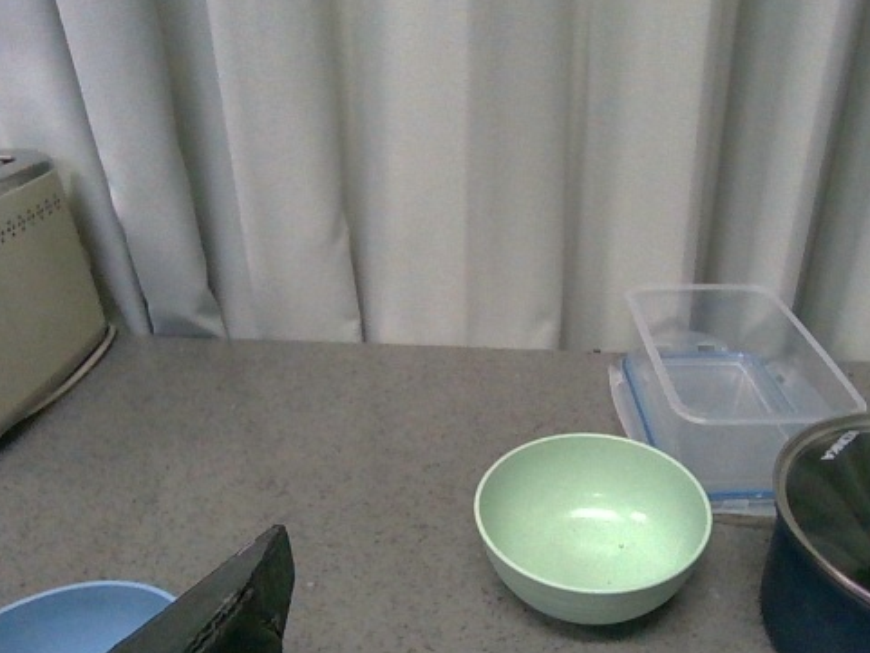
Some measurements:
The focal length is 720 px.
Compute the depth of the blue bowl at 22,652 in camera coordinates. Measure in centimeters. It's roughly 36.1 centimeters from the lens.
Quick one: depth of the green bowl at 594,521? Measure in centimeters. Estimated at 47.4 centimeters.
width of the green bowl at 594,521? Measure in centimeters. Close to 13.1 centimeters.
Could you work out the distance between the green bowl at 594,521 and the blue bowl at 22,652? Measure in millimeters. Best guess: 325 millimeters.
